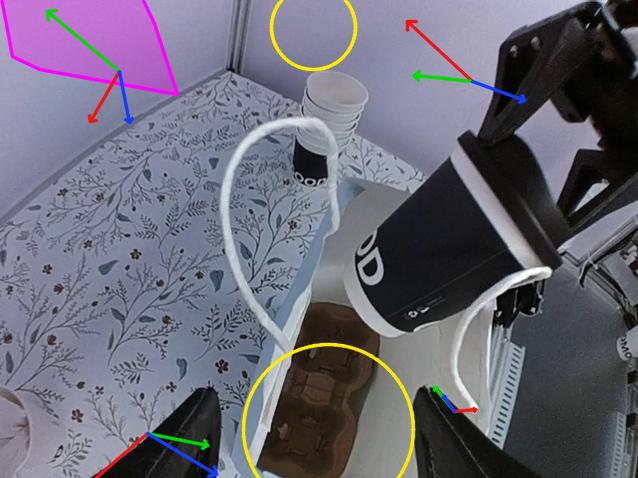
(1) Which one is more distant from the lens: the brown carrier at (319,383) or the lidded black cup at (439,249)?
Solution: brown carrier
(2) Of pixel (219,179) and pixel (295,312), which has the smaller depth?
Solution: pixel (295,312)
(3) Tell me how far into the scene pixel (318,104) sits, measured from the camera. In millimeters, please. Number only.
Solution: 435
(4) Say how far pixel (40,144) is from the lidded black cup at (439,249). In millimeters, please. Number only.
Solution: 604
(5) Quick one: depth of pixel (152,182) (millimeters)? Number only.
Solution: 512
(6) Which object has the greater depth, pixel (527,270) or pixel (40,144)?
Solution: pixel (40,144)
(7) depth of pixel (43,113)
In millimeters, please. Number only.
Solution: 400
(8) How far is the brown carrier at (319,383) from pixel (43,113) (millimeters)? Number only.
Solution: 570
